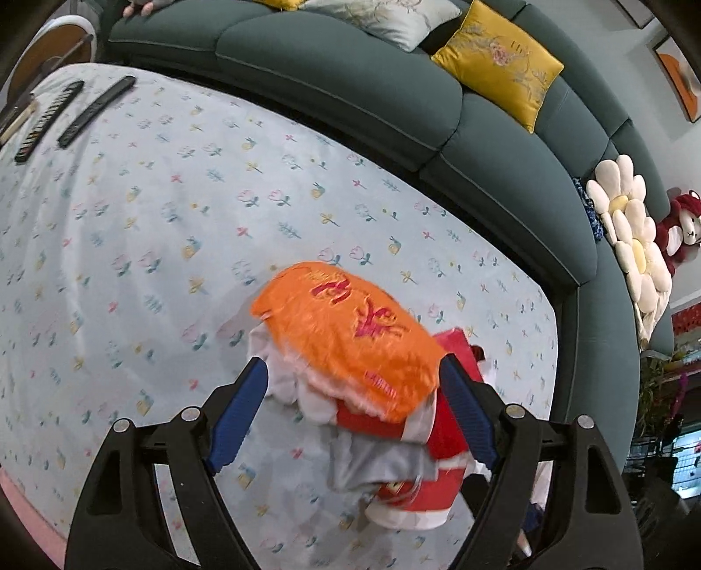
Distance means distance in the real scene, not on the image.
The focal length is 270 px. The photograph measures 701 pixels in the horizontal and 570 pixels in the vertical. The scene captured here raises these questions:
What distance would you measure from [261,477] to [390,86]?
738 mm

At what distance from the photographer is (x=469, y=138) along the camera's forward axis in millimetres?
558

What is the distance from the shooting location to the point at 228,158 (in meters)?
0.240

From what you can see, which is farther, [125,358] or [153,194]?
[153,194]

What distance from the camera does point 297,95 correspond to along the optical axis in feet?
1.825

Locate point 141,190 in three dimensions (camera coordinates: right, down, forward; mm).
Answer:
(-208, -93, 196)

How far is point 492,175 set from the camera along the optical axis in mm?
578

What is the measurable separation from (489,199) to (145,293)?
2.409 feet

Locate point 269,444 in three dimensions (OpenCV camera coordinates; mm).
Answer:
(-64, 124, 177)

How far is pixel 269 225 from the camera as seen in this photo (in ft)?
0.771

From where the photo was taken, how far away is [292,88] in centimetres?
54.1

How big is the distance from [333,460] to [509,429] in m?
0.171

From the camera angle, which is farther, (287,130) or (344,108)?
(344,108)

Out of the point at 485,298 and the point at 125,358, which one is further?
the point at 485,298

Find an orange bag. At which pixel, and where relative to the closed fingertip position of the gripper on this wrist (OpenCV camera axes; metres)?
(350,337), offset (0.000, -0.004, 0.023)

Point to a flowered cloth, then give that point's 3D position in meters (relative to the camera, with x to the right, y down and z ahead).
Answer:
(145, 228), at (-0.187, -0.051, 0.189)

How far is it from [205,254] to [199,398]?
119 mm

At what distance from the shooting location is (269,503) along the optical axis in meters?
0.157

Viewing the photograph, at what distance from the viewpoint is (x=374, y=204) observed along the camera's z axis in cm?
28.5
